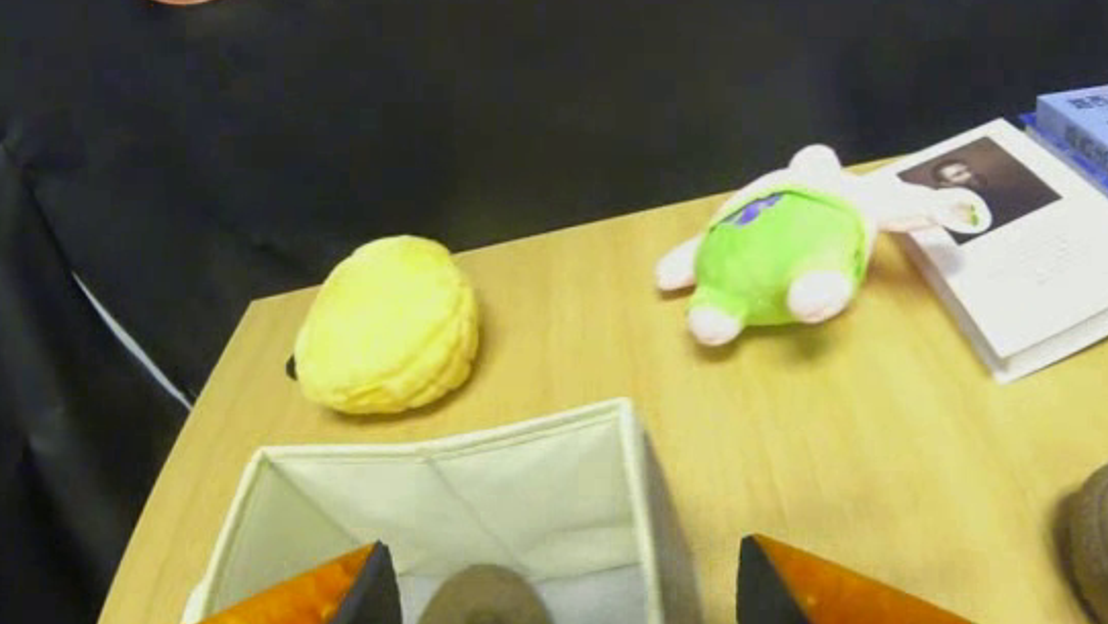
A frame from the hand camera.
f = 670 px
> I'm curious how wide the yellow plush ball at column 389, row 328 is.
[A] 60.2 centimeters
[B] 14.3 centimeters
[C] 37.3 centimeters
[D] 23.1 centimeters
[B] 14.3 centimeters
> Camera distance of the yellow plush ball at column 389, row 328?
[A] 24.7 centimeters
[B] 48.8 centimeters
[B] 48.8 centimeters
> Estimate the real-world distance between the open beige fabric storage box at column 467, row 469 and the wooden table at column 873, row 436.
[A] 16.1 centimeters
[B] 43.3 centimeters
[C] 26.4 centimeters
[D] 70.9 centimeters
[C] 26.4 centimeters
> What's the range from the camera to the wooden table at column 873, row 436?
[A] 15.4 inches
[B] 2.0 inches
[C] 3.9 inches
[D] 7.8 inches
[A] 15.4 inches
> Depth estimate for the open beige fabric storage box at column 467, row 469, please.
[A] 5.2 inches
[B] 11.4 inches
[B] 11.4 inches
